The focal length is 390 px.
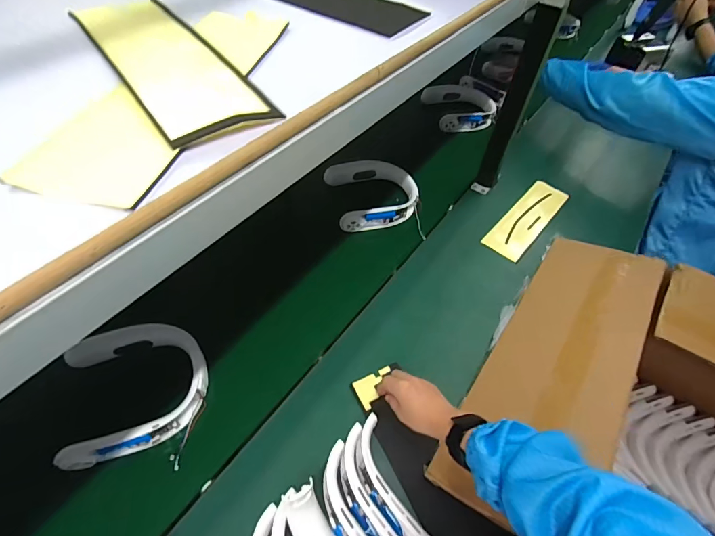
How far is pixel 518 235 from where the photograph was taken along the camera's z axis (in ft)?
2.888

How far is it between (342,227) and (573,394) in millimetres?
525

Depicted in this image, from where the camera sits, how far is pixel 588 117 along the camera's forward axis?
3.278ft

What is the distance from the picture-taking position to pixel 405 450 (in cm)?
56.8

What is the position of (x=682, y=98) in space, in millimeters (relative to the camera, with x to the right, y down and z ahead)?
(705, -367, 838)

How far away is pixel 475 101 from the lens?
1222mm

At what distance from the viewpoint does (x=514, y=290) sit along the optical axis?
0.774m

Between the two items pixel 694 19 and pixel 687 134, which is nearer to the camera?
pixel 687 134

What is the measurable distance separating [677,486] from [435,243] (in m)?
0.726

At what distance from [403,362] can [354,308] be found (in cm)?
14.1

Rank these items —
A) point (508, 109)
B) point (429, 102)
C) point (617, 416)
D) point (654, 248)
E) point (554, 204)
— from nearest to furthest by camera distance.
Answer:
point (617, 416) < point (508, 109) < point (554, 204) < point (654, 248) < point (429, 102)

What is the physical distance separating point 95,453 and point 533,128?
1.333m

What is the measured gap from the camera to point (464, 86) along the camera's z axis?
4.009 ft

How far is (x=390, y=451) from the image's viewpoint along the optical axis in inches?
22.67

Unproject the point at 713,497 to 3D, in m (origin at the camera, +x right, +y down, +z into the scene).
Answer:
(0.753, 0.485, 0.817)

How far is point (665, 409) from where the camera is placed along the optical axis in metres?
0.926

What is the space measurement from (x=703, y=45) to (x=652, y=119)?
1.050 m

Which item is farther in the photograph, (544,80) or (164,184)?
(544,80)

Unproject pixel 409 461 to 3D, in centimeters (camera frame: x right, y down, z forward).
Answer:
(7.5, 28.0, 56.1)

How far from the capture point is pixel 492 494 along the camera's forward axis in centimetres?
39.5

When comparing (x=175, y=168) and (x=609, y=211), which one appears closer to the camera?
(x=175, y=168)

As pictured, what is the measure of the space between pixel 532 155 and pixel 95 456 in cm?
122.6

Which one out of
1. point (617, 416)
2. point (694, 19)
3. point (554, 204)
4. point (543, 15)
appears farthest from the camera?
point (694, 19)
